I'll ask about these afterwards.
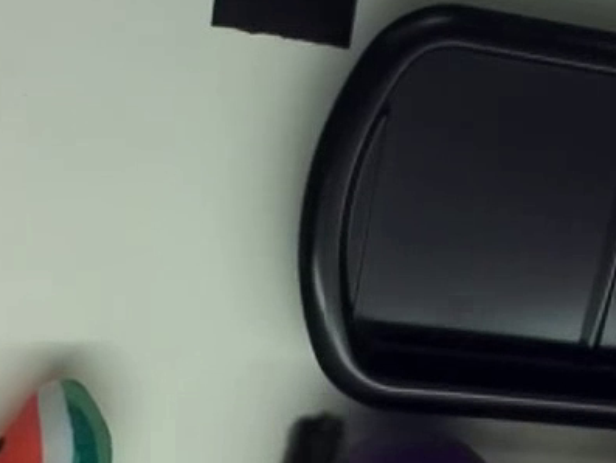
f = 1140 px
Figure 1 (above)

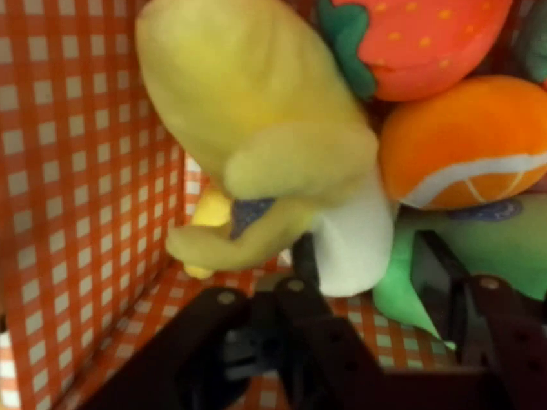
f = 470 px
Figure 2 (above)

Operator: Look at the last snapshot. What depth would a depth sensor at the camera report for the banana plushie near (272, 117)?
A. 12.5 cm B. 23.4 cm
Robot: A
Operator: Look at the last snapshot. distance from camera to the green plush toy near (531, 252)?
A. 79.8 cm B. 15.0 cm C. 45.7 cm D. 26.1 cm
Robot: B
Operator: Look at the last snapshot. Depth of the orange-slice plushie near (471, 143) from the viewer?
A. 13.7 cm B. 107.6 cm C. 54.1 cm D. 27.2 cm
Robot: A
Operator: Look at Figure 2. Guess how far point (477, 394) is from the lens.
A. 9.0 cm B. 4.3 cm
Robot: A
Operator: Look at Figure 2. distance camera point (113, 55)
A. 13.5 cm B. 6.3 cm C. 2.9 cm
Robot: A
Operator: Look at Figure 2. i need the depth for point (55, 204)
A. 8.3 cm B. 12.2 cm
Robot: B
